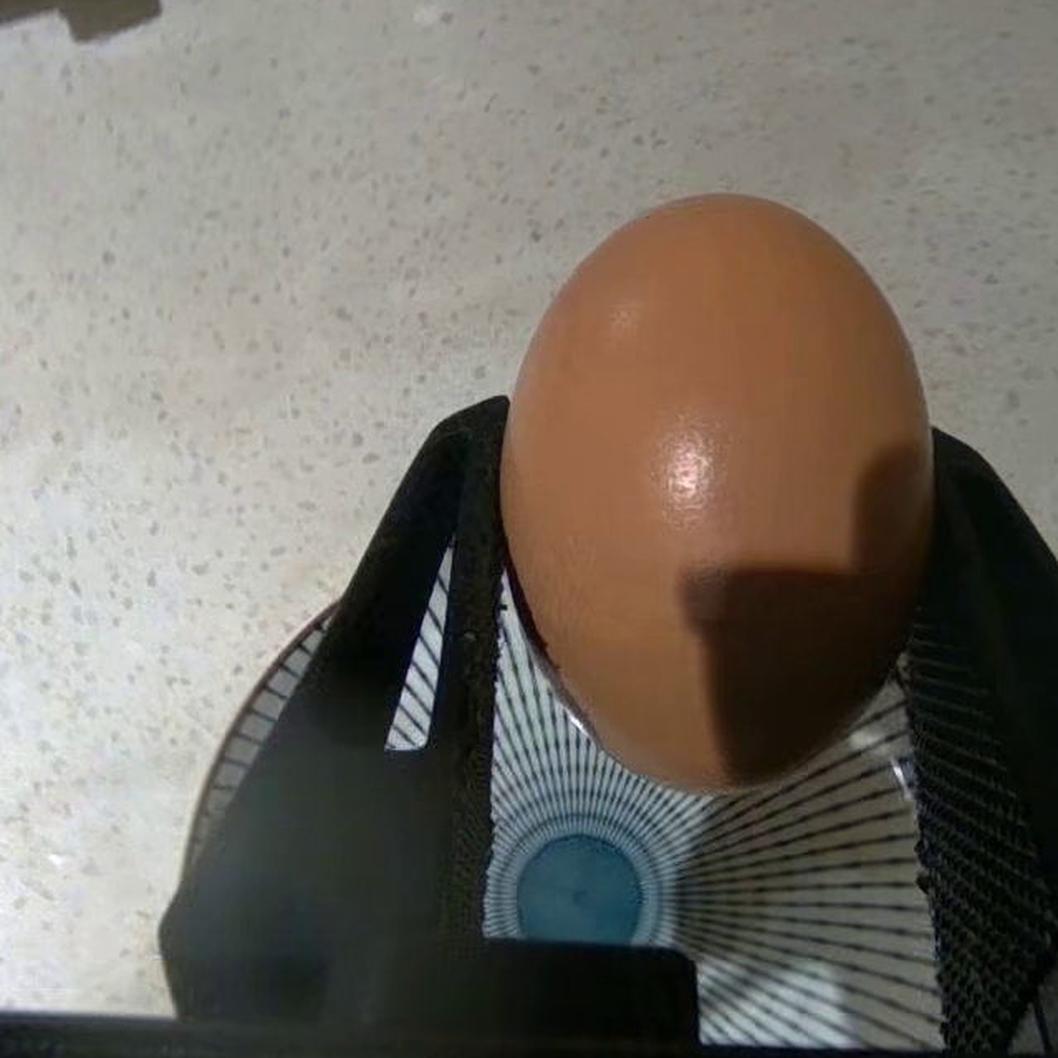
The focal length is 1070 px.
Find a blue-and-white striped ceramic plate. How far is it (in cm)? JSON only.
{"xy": [762, 880], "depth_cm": 26.1}
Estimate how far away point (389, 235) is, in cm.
32.2
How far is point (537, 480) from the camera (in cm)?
9.7
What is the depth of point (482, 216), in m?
0.325
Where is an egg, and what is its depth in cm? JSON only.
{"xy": [717, 461], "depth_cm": 8.7}
